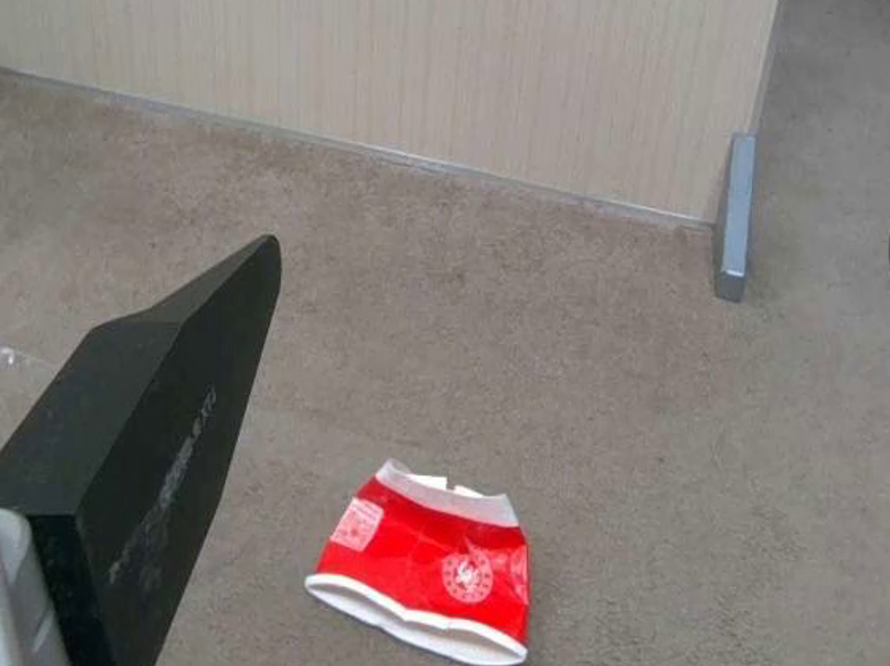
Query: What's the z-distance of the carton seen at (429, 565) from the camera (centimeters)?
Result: 58.5 cm
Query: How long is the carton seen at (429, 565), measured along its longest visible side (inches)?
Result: 6.1 in
